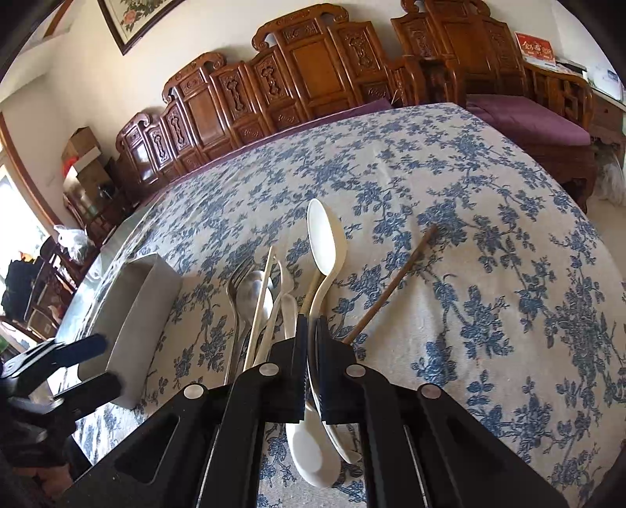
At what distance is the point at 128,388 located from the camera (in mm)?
181

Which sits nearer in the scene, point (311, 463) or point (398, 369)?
point (311, 463)

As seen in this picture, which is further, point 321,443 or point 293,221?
point 293,221

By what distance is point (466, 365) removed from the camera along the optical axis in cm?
12.2

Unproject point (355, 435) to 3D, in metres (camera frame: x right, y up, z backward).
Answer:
(0.027, -0.108, -0.122)

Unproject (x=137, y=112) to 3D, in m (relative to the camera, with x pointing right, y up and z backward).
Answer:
(-1.263, 1.100, -1.145)

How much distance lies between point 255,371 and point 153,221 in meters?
0.669

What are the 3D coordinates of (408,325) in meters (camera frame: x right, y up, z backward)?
(0.070, -0.044, -0.159)

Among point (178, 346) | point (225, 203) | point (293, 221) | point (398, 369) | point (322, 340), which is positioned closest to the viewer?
point (322, 340)

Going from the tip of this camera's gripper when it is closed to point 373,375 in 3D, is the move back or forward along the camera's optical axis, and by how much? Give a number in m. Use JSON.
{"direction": "back", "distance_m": 0.053}

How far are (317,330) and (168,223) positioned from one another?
53.2cm

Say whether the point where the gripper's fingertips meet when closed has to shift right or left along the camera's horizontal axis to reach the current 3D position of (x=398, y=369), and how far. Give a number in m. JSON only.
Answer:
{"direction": "right", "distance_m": 0.057}

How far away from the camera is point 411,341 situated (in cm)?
15.1

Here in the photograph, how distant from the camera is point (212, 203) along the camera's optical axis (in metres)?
0.455

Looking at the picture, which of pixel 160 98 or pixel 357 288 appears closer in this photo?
pixel 357 288

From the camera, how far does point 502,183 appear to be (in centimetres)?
20.9

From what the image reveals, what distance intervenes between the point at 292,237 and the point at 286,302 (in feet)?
0.317

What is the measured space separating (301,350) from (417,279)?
0.419ft

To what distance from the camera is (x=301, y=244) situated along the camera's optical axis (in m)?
0.260

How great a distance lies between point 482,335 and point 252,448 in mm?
158

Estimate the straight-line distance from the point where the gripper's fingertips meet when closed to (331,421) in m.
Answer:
0.066

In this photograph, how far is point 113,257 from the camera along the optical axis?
568 mm

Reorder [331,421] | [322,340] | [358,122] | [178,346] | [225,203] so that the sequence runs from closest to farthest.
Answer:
[331,421] → [322,340] → [178,346] → [225,203] → [358,122]

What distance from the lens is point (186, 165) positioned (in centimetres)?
135.6

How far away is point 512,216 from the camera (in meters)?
0.177

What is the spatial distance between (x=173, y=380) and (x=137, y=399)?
0.067 meters

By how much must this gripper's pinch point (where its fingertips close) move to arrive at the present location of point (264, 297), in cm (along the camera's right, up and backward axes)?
(-4.2, 0.7, -7.4)
